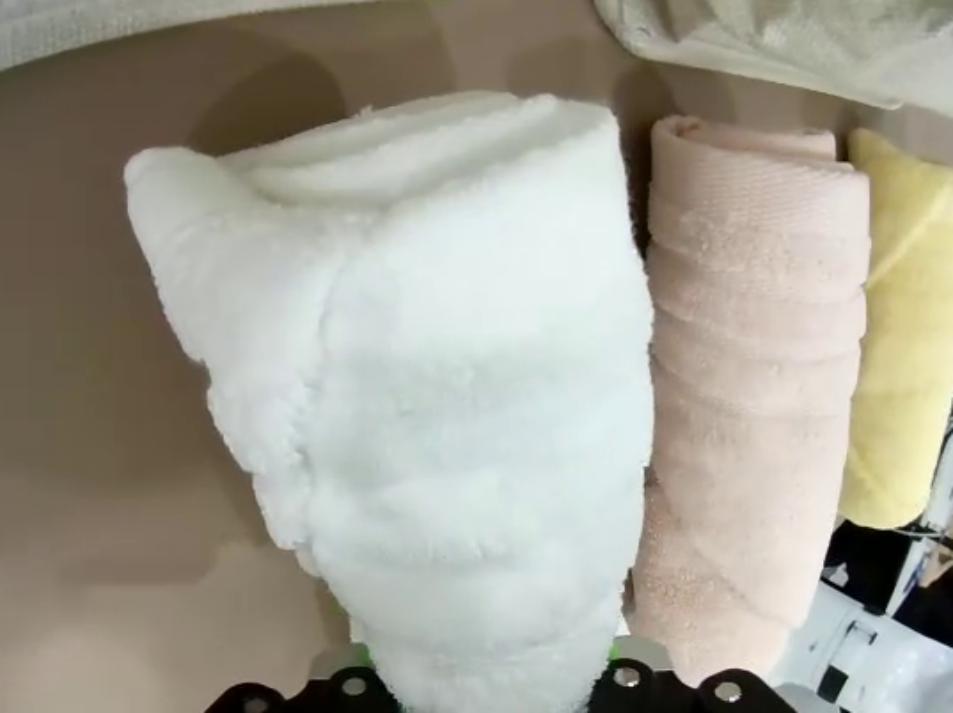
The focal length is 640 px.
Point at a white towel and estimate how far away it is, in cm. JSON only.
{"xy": [405, 293], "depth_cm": 7.1}
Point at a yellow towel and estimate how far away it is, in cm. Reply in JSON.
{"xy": [921, 284], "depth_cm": 26.3}
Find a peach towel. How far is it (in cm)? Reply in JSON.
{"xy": [756, 215], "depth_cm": 16.7}
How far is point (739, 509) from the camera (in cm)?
20.5
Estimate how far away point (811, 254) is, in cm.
16.8
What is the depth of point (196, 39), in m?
0.11
